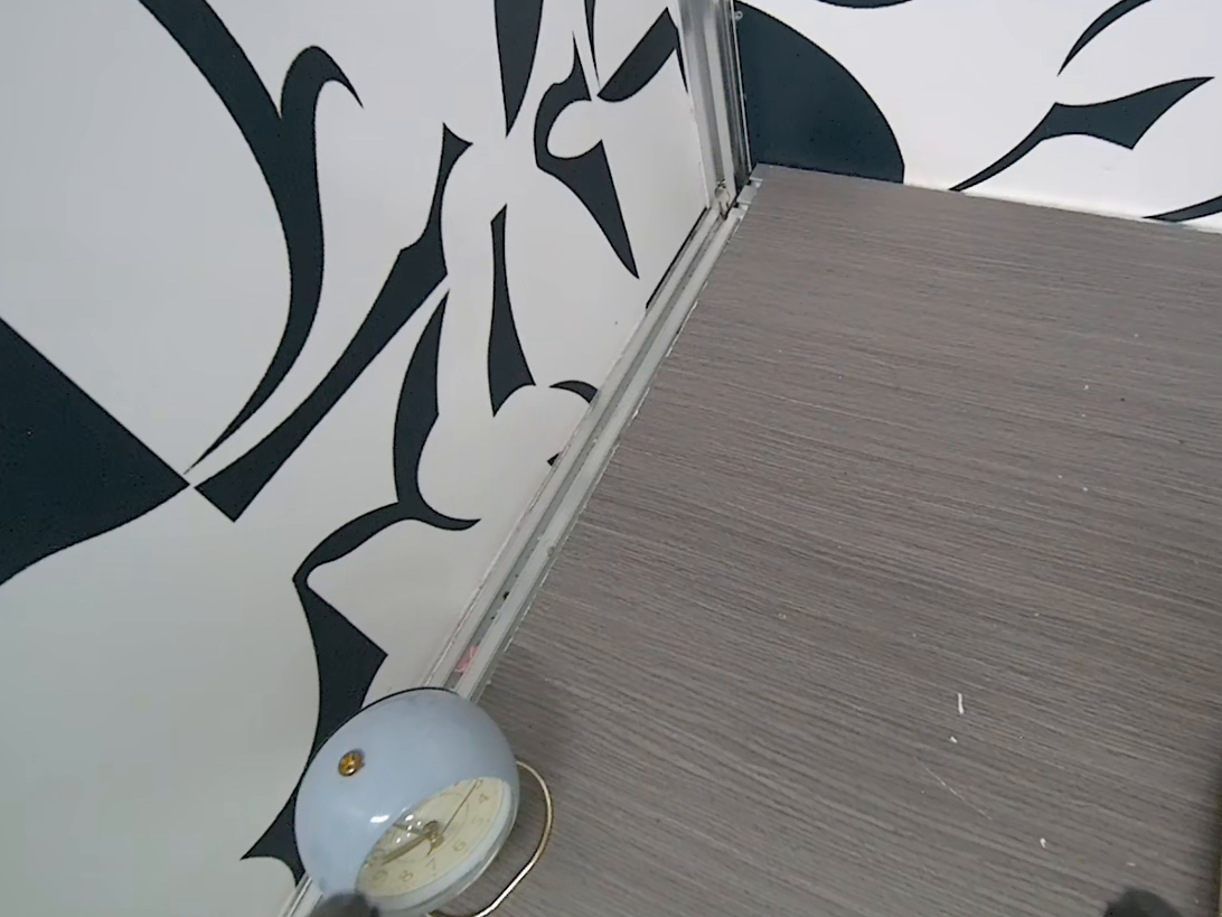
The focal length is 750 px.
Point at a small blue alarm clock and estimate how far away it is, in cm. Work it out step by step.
Position in the image: (411, 808)
Edge pixels: (329, 741), (485, 868)
Apparent size = sqrt((485 - 329)^2 + (868 - 741)^2) = 201 px
Real size: about 8.5 cm
Distance from the camera = focal length * real size / apparent size = 750 * 8.5 / 201 = 31.7 cm
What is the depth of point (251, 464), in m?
0.332
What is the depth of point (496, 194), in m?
0.425
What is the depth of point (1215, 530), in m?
0.403
